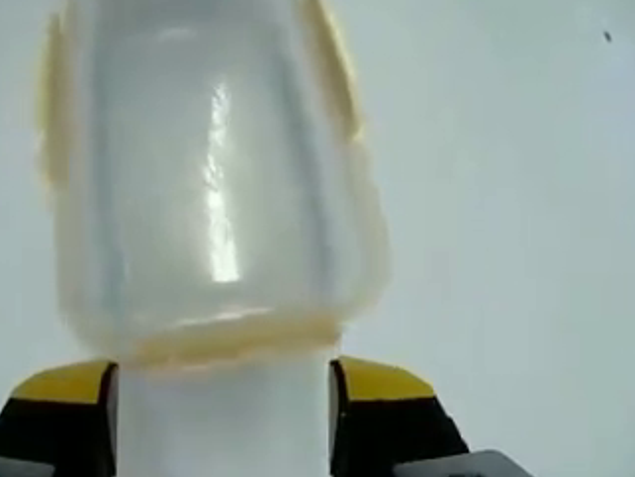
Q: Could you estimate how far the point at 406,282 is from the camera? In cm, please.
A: ~21.9 cm
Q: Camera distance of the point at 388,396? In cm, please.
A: ~9.4 cm
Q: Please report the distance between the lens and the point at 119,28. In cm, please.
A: ~20.6 cm
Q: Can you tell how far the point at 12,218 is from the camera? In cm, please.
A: ~17.8 cm
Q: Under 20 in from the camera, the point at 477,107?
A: yes
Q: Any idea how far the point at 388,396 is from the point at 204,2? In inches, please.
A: ~9.3 in
